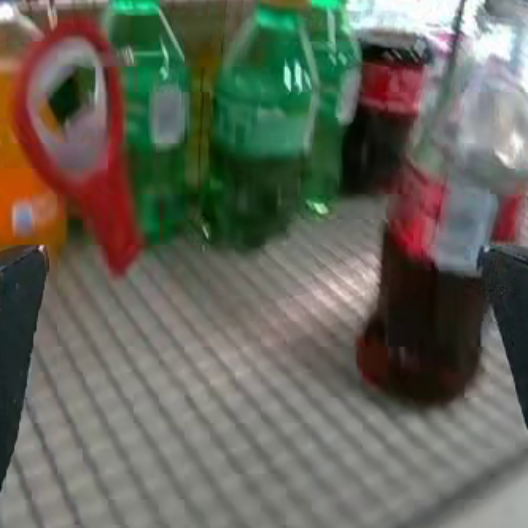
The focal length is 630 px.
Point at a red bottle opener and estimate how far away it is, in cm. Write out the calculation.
Location: (73, 151)
Opposite edges: (27, 154), (123, 142)
Size in pixels = sqrt((123 - 27)^2 + (154 - 142)^2) = 97 px
Actual size ≈ 3.3 cm
Depth = focal length * actual size / size in pixels = 630 * 3.3 / 97 = 21.4 cm
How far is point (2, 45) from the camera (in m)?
0.289
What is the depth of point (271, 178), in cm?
36.0
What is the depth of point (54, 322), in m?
0.313
